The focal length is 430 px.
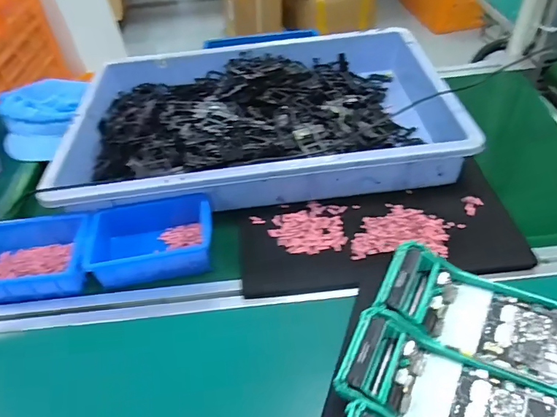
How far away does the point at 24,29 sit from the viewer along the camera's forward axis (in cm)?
120.9

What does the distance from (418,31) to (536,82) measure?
1.952 metres

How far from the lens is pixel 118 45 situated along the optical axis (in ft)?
5.745

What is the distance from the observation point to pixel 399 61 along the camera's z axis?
0.780 m

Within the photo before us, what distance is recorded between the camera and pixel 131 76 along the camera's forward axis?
0.755 metres

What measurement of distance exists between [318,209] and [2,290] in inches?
15.33

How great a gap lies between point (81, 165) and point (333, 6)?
72.17 inches

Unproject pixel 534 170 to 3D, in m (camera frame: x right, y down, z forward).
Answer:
(0.559, -0.082, 0.931)

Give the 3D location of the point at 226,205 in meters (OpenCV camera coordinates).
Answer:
(-0.069, -0.003, 0.568)

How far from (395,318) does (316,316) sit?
38.9 cm

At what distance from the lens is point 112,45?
1714 mm

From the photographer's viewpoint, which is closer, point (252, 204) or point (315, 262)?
point (315, 262)

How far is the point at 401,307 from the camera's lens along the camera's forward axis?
0.375m

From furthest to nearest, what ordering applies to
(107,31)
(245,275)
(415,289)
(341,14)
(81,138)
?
(341,14) → (107,31) → (81,138) → (245,275) → (415,289)

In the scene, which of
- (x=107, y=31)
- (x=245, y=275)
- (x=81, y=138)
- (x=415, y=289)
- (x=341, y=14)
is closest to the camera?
(x=415, y=289)

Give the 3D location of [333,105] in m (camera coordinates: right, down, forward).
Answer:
(0.084, -0.156, 0.648)

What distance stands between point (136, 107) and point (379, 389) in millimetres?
552

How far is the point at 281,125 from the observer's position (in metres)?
0.589

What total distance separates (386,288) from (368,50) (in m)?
0.523

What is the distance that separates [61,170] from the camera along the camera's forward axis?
1.865 ft

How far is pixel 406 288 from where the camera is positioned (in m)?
0.381

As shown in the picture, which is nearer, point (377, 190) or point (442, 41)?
point (377, 190)

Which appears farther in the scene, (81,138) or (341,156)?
(81,138)
